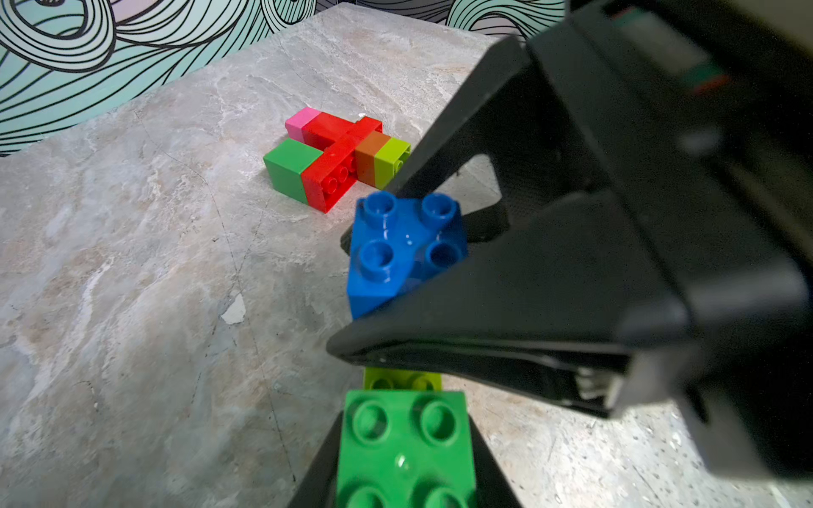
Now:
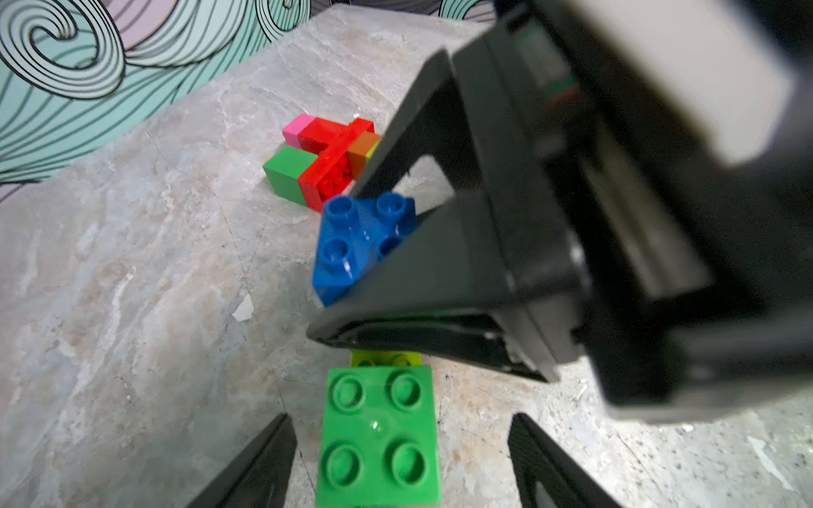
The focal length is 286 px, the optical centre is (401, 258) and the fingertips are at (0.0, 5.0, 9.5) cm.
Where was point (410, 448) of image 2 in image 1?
[444, 494]
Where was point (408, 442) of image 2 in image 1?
[441, 486]
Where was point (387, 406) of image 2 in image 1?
[415, 439]
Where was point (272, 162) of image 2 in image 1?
[273, 155]
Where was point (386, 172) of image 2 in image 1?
[433, 169]
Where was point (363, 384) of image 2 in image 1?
[387, 412]
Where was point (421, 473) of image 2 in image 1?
out of view
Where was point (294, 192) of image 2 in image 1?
[295, 188]
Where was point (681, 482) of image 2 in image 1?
out of view
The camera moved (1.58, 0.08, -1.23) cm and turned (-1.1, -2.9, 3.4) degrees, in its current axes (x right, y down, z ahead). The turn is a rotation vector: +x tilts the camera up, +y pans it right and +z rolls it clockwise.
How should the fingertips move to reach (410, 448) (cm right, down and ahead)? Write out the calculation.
Same point in image 1: (444, 494)
Lens distortion: small
Corrected for the turn = (444, 494) rotated by (1.1, 2.9, -3.4) degrees = (472, 484)
Disparity in x = 472 - 410 = 62 px
Pixels from centre = 472 - 401 = 71 px
Depth = (focal length * move right - pixels from centre * move ahead) / disparity = (286 * 1.58 - 71 * (-1.23)) / 62 = (451.88 - (-87.33)) / 62 = 539.21 / 62 = 8.7 cm
Right of the camera ≈ 0.3 cm
Down from the camera ≈ 5.4 cm
Offset = (right, down, depth) - fingertips = (0.3, 5.4, 8.7) - (0.0, 5.0, 9.5) = (0.3, 0.4, -0.8) cm
Between the fingers? yes
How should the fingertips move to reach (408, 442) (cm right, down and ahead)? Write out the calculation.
Same point in image 1: (441, 486)
Lens distortion: small
Corrected for the turn = (441, 486) rotated by (1.1, 2.9, -3.4) degrees = (468, 476)
Disparity in x = 468 - 408 = 60 px
Pixels from centre = 468 - 401 = 67 px
Depth = (focal length * move right - pixels from centre * move ahead) / disparity = (286 * 1.58 - 67 * (-1.23)) / 60 = (451.88 - (-82.41)) / 60 = 534.29 / 60 = 8.9 cm
Right of the camera ≈ 0.2 cm
Down from the camera ≈ 5.4 cm
Offset = (right, down, depth) - fingertips = (0.2, 5.4, 8.9) - (0.0, 5.0, 9.5) = (0.2, 0.4, -0.6) cm
Between the fingers? yes
